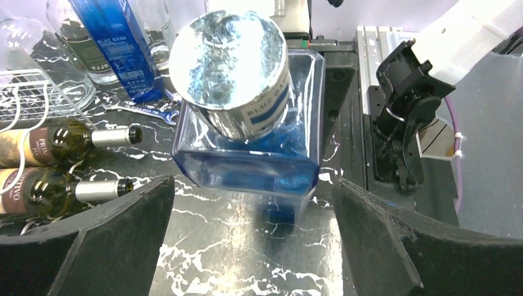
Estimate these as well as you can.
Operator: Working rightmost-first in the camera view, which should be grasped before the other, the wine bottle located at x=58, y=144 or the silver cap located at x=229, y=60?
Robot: the silver cap
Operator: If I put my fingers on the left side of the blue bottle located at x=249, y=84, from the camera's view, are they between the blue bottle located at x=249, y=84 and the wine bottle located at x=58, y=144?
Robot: yes
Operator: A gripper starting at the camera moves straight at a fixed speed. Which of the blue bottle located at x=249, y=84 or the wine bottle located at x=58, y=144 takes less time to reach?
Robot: the blue bottle
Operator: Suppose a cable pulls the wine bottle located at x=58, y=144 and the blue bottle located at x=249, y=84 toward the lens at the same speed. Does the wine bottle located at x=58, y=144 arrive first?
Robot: no
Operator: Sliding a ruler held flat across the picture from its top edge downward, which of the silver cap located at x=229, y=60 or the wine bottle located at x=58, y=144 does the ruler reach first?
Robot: the silver cap
